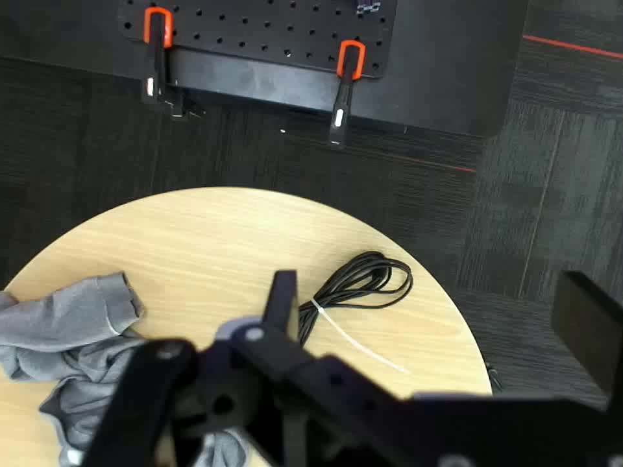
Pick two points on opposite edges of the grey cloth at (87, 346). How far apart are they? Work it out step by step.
Physical span ≈ 19.1 cm
Opposite edges: (34, 381), (140, 312)
Apparent span = √((140 − 34)² + (381 − 312)²) = 126 px
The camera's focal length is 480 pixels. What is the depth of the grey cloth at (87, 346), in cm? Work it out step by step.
Distance = focal length × physical span ÷ apparent span = 480 × 19.1 ÷ 126 = 72.8 cm
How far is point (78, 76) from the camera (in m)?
1.433
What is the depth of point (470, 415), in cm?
9.1
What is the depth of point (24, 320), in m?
0.718
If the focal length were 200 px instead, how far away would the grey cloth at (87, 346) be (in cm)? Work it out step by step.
Distance = focal length × physical span ÷ apparent span = 200 × 19.1 ÷ 126 = 30.3 cm
